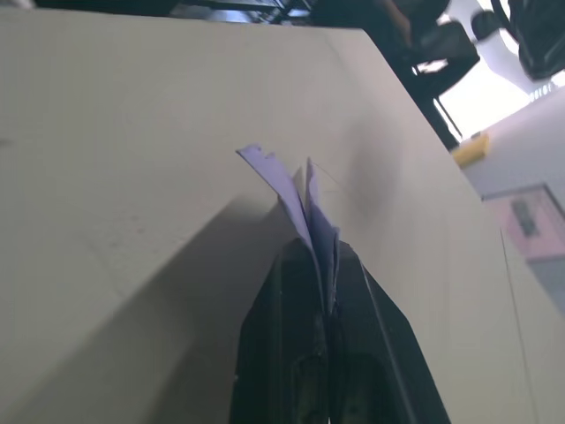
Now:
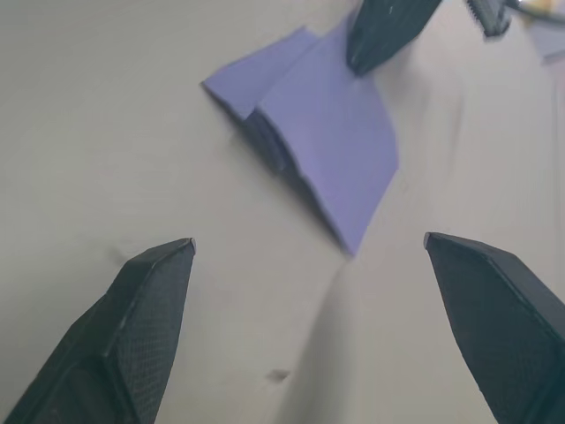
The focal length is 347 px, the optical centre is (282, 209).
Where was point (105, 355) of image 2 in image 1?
on the gripper
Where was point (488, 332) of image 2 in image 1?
on the gripper
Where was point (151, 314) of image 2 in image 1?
on the gripper
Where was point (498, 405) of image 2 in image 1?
on the gripper
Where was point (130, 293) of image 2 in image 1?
on the gripper
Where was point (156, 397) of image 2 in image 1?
on the gripper
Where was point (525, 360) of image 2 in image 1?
on the gripper
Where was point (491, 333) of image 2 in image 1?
on the gripper
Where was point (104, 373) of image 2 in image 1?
on the gripper
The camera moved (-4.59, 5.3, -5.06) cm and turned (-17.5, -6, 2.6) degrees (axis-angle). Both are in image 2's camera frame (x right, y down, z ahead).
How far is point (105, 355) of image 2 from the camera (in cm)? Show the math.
In image 1: it moves with the camera, so can't triangulate
Depth ≈ 5.6 cm
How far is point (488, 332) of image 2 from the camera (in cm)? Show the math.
In image 1: it moves with the camera, so can't triangulate
Depth ≈ 7.2 cm
